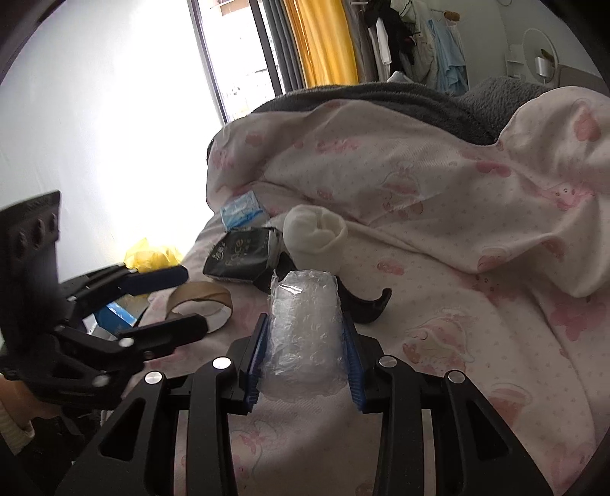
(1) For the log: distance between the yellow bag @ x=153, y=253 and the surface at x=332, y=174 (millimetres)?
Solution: 1018 mm.
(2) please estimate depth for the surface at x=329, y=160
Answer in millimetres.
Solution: 277 mm.
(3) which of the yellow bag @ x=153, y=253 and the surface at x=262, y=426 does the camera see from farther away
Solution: The yellow bag @ x=153, y=253.
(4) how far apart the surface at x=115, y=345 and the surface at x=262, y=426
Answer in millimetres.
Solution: 91 mm.
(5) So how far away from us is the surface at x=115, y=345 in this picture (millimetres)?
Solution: 84 mm.
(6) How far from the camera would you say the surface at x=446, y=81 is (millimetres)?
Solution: 1182 mm.
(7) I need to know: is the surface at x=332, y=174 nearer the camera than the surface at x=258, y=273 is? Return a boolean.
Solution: False
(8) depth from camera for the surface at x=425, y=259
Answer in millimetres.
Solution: 205 mm.
